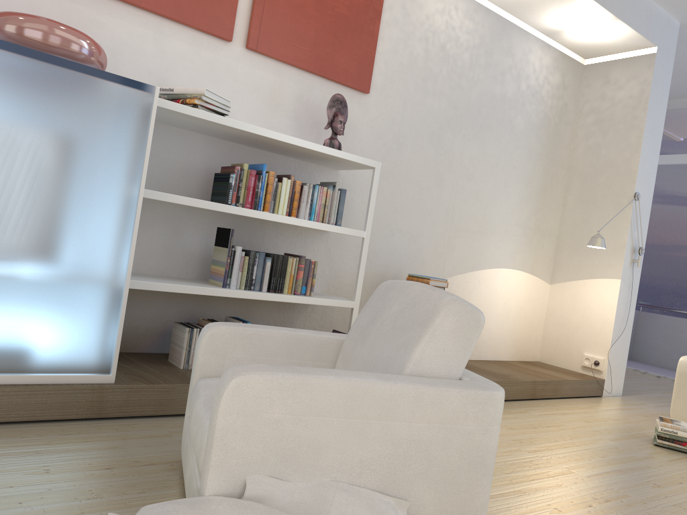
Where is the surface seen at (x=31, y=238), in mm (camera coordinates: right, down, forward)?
(-1312, -80, 2504)

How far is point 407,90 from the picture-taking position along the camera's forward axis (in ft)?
15.1

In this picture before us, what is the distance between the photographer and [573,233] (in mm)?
5849

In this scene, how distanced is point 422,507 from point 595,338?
4341 mm

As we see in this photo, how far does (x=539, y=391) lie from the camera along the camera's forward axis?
481 cm

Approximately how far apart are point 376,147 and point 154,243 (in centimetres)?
182

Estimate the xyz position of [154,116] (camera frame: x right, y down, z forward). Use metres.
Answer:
(-0.88, -0.66, 2.76)

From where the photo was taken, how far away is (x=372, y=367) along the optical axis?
207cm

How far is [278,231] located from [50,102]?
1.78 m

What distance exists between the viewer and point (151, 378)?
117 inches

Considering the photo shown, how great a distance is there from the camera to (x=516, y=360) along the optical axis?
577 centimetres

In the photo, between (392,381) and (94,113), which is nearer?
(392,381)

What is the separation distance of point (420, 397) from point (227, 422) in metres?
0.56

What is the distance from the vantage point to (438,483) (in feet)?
5.80

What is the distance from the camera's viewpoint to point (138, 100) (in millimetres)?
2714

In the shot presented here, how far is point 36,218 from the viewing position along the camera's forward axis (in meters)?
2.51

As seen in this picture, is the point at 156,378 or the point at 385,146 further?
the point at 385,146

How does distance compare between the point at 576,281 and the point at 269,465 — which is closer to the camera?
the point at 269,465

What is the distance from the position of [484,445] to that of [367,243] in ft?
7.22

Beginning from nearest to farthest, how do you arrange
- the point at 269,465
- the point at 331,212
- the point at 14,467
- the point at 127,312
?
1. the point at 269,465
2. the point at 14,467
3. the point at 127,312
4. the point at 331,212

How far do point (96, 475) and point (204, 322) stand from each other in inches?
53.4

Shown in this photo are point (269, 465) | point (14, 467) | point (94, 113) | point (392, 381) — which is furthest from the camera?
point (94, 113)

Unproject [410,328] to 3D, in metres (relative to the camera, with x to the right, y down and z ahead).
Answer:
(0.22, 0.24, 1.98)
